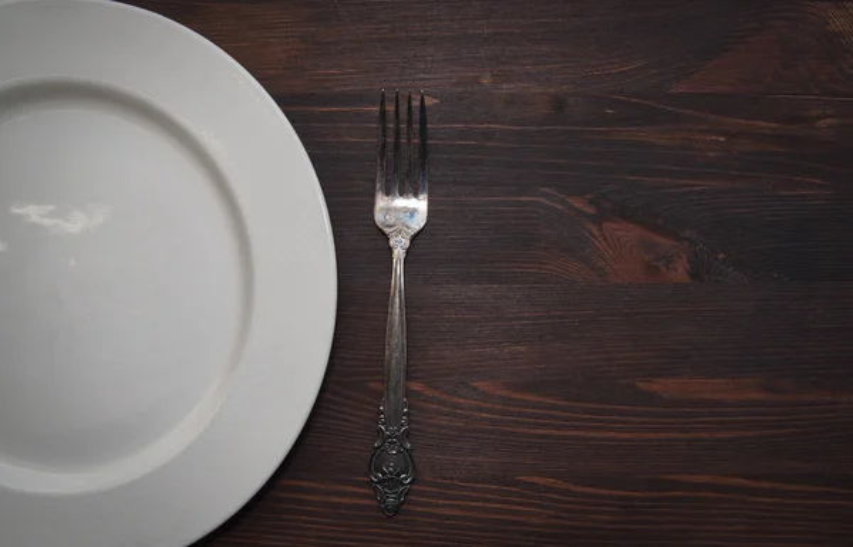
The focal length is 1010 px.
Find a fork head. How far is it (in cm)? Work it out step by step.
Position in the image: (401, 181)
Opposite edges: (398, 247), (410, 93)
Apparent span = √((410 − 398)² + (247 − 93)²) = 154 px
Physical span ≈ 7.2 cm
Distance = focal length × physical span / apparent span = 1010 × 7.2 / 154 = 47.2 cm
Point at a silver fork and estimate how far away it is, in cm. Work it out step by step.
Position in the image: (400, 232)
Opposite edges: (391, 513), (408, 95)
Apparent span = √((408 − 391)² + (513 − 95)²) = 418 px
Physical span ≈ 19.0 cm
Distance = focal length × physical span / apparent span = 1010 × 19.0 / 418 = 45.9 cm
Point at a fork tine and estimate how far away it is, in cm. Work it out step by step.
Position in the image: (381, 148)
Opposite edges: (380, 195), (383, 90)
Apparent span = √((383 − 380)² + (195 − 90)²) = 105 px
Physical span ≈ 4.9 cm
Distance = focal length × physical span / apparent span = 1010 × 4.9 / 105 = 47.1 cm
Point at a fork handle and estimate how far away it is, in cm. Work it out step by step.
Position in the image: (393, 402)
Opposite edges: (390, 516), (398, 237)
Apparent span = √((398 − 390)² + (516 − 237)²) = 279 px
Physical span ≈ 12.6 cm
Distance = focal length × physical span / apparent span = 1010 × 12.6 / 279 = 45.6 cm
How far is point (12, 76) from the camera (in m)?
0.454
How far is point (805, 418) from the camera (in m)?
0.471
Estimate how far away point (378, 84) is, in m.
0.481
